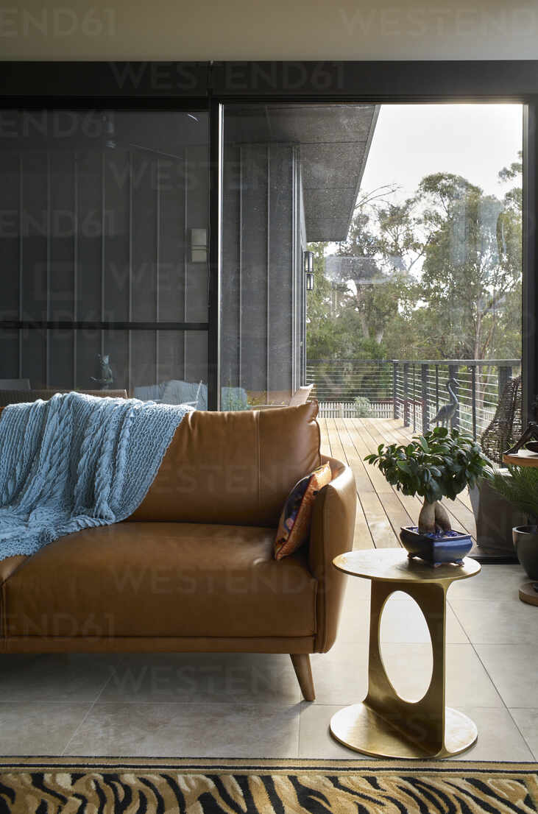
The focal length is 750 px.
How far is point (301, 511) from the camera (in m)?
2.412
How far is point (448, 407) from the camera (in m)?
4.078
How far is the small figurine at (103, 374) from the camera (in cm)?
396.1
